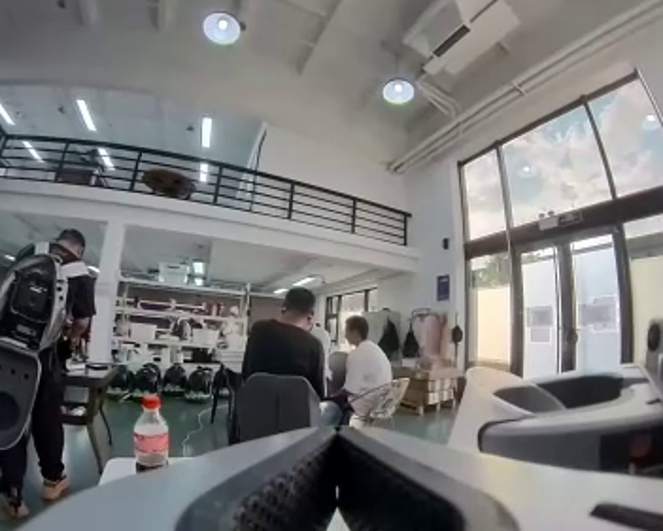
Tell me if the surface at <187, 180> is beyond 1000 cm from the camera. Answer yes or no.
no
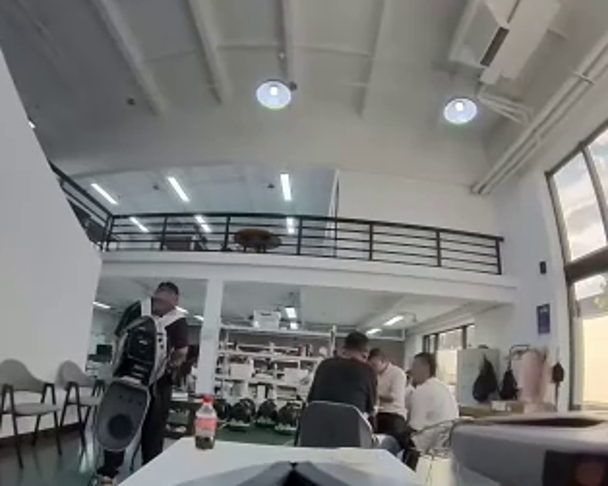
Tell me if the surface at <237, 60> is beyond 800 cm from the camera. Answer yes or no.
no
